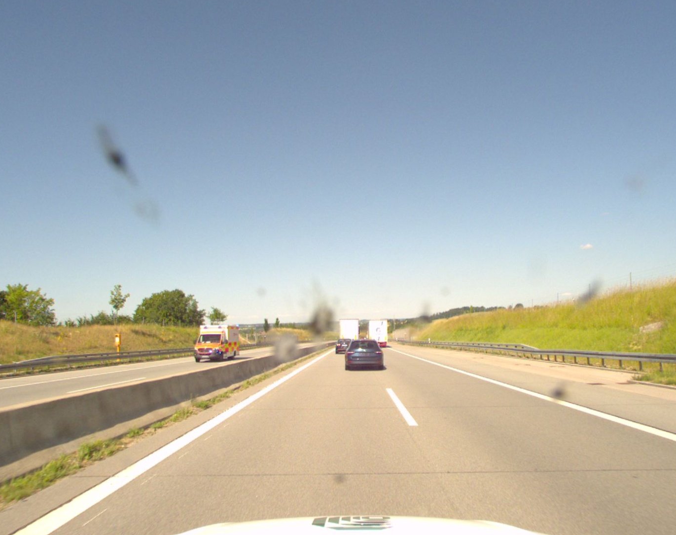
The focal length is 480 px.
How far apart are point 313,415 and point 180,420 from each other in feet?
8.30

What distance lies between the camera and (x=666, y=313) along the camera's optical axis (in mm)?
23122

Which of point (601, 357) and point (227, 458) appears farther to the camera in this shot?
point (601, 357)

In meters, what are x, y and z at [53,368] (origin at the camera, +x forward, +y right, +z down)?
(30.19, -18.11, 6.44)

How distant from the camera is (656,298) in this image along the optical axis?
2478cm

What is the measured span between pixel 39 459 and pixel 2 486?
93 centimetres

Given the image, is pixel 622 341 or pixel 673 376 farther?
pixel 622 341

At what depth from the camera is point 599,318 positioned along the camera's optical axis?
1128 inches

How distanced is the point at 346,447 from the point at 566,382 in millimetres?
11239

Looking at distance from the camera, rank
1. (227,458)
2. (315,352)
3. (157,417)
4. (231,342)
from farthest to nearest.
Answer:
(315,352) → (231,342) → (157,417) → (227,458)

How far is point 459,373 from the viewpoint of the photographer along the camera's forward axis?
62.7 feet

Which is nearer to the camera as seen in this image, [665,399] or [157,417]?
[157,417]

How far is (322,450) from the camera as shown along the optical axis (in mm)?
6179

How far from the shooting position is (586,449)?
6.02 m

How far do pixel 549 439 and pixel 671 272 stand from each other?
25026 mm

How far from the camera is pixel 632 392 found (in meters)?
11.9

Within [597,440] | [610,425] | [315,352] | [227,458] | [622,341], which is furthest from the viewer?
[315,352]

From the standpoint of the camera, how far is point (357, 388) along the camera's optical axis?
13.9m

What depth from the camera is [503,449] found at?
6.05 metres

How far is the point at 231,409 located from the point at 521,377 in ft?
37.1

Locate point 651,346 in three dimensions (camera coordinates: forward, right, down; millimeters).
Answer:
(20057, 13453, 3398)

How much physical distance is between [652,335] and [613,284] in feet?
35.9

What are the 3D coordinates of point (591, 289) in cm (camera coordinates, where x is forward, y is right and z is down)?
(3412, 1822, 166)
